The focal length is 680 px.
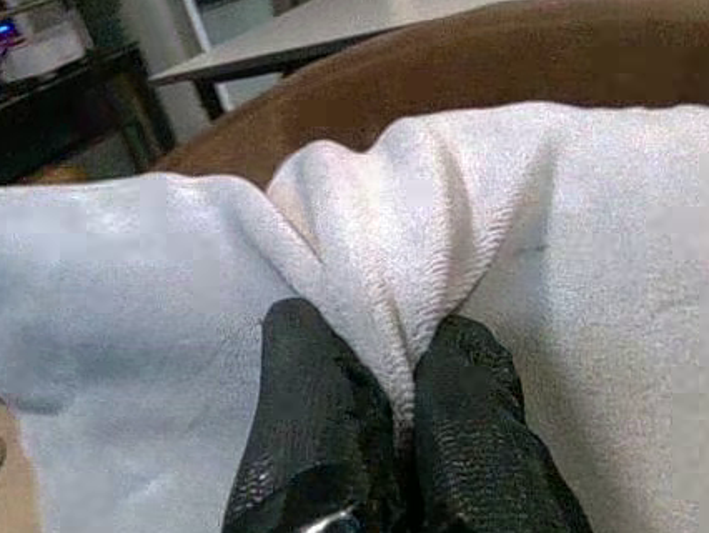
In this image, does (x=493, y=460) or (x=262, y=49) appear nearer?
(x=493, y=460)

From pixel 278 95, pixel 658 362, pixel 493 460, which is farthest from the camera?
pixel 278 95

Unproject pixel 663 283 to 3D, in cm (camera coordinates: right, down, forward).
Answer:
(4.6, 0.3, 10.3)

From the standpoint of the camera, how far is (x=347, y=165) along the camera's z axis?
10.7 cm

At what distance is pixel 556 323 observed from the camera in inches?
4.02

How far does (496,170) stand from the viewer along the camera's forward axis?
0.109 metres

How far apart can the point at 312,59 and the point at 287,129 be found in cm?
19.2

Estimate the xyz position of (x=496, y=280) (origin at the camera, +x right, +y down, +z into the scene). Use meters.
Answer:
(0.021, 0.002, 0.101)

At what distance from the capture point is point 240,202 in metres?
0.109

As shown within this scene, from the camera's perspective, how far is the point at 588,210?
0.357ft

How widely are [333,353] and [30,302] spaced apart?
0.067 metres

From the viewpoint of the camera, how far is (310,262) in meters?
0.096

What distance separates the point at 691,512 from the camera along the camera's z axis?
0.307ft

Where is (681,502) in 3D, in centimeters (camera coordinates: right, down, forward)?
(4.5, 3.2, 9.4)

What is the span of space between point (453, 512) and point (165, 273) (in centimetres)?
6.9

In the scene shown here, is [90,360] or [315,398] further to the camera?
[90,360]

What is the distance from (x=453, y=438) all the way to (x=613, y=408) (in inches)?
1.67

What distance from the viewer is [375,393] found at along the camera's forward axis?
75mm

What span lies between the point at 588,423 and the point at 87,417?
3.31 inches

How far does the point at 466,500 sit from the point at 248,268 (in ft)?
0.195

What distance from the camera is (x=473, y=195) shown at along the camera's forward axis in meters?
0.106

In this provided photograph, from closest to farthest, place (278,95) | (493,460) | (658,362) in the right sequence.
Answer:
1. (493,460)
2. (658,362)
3. (278,95)

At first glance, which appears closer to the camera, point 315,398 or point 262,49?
point 315,398
